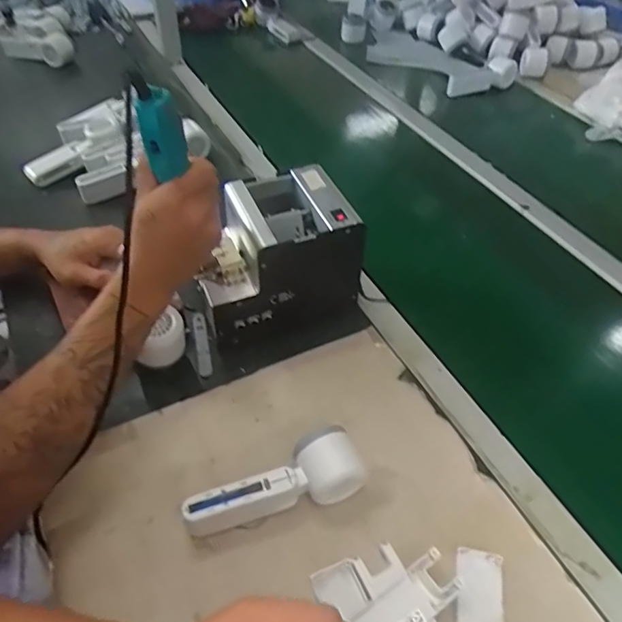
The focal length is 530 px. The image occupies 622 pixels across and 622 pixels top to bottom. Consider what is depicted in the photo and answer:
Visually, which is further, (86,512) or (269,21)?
(269,21)

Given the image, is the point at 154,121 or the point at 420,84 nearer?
the point at 154,121

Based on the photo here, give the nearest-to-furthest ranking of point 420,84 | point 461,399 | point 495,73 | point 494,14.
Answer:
1. point 461,399
2. point 495,73
3. point 494,14
4. point 420,84

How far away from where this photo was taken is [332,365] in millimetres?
625

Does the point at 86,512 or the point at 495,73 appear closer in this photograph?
the point at 86,512

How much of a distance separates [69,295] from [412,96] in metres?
1.180

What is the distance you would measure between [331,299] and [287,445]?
0.184 m

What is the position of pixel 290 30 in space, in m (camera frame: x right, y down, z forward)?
(-0.048, -0.672, 1.279)

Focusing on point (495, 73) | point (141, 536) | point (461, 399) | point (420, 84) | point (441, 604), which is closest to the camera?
point (441, 604)

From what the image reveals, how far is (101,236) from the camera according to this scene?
0.593m

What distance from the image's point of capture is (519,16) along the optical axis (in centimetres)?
121.3

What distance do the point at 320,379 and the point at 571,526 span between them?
0.285 metres

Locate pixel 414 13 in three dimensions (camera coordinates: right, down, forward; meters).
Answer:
(0.264, -0.762, 1.367)

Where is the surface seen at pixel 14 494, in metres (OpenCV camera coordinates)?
(-0.236, 0.146, 0.425)

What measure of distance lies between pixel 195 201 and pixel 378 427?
0.299m

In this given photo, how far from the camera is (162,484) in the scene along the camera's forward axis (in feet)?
1.706

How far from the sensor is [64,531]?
1.593ft

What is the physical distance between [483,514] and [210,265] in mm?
385

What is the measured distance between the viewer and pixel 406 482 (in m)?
0.530

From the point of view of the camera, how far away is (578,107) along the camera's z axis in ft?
3.506

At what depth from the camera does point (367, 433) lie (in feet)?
1.862

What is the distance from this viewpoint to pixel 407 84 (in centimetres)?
145.4

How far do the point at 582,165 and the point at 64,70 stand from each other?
1.137 m
